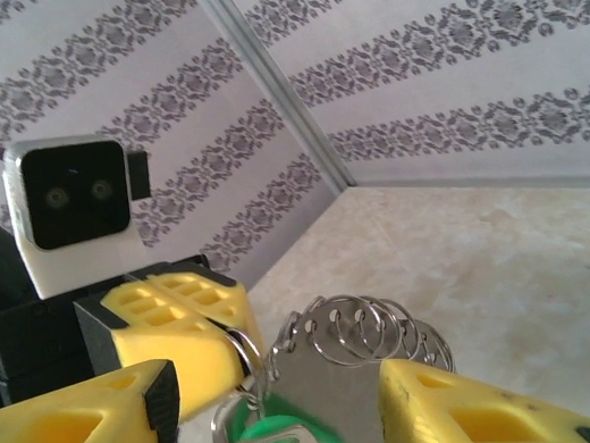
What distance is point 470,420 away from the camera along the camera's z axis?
72mm

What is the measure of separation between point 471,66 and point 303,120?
1.258 ft

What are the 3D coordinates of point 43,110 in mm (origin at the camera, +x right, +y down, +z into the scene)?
(-389, -171, 666)

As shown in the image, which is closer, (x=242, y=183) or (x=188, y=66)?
(x=188, y=66)

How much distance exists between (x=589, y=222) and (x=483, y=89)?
0.200 meters

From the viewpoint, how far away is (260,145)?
854 mm

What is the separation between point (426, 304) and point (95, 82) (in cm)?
59.8

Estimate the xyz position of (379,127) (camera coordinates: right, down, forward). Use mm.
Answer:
(141, -157, 754)

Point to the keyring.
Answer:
(363, 331)

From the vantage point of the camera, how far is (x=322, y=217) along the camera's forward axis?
858 millimetres

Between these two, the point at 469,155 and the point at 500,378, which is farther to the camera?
the point at 469,155

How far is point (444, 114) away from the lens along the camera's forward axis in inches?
24.90

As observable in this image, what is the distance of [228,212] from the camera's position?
2.725ft

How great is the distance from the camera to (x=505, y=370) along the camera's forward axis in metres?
0.398

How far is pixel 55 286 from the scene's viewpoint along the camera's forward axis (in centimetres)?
17.8

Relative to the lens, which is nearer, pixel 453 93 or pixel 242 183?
pixel 453 93

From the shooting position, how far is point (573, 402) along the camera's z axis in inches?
13.62

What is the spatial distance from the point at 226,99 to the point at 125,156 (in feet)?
2.143
